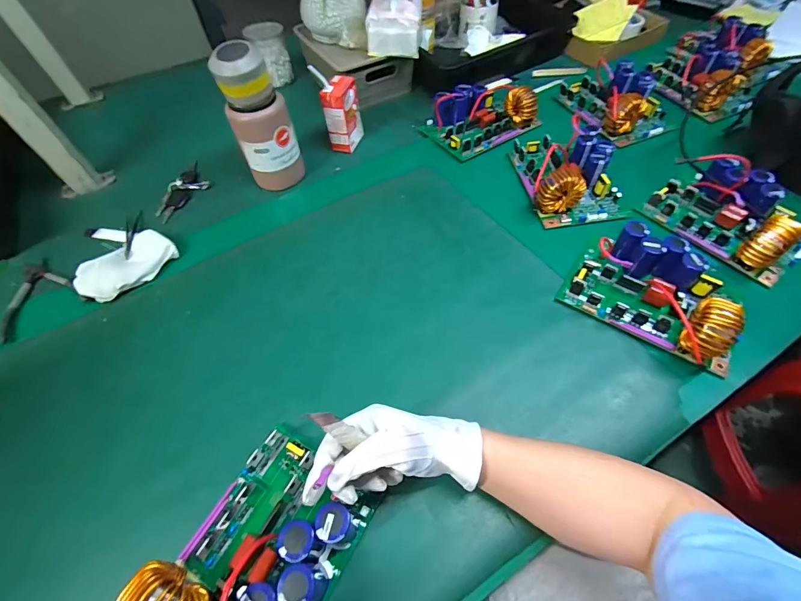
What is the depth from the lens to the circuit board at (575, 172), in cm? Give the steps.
Edge pixels: (573, 115), (617, 219)
Real size across the line of sight: about 17.8 cm
Apparent size = sqrt((617 - 573)^2 + (219 - 115)^2) = 113 px
Focal length: about 370 px
Depth = focal length * real size / apparent size = 370 * 17.8 / 113 = 58.3 cm
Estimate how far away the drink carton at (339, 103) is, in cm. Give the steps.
Edge pixels: (313, 66), (340, 152)
Real size across the line of sight: about 16.3 cm
Apparent size = sqrt((340 - 313)^2 + (152 - 66)^2) = 90 px
Depth = focal length * real size / apparent size = 370 * 16.3 / 90 = 67.0 cm
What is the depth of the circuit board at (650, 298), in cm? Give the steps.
Edge pixels: (582, 256), (742, 331)
Real size across the line of sight: about 21.6 cm
Apparent size = sqrt((742 - 582)^2 + (331 - 256)^2) = 177 px
Depth = focal length * real size / apparent size = 370 * 21.6 / 177 = 45.2 cm
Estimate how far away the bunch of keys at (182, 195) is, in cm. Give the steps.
Edge pixels: (156, 216), (203, 179)
Real size across the line of sight: about 10.5 cm
Apparent size = sqrt((203 - 156)^2 + (216 - 179)^2) = 60 px
Depth = focal length * real size / apparent size = 370 * 10.5 / 60 = 64.8 cm
